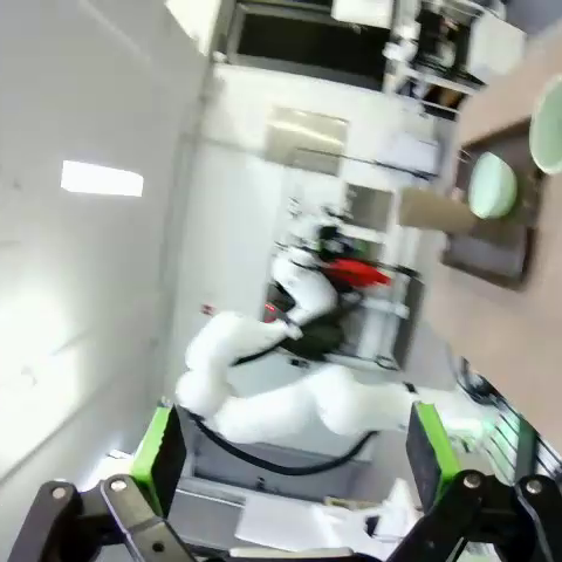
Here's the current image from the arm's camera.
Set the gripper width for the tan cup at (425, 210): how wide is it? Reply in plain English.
About 70 millimetres across.
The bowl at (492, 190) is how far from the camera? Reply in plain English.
It's roughly 651 millimetres from the lens.
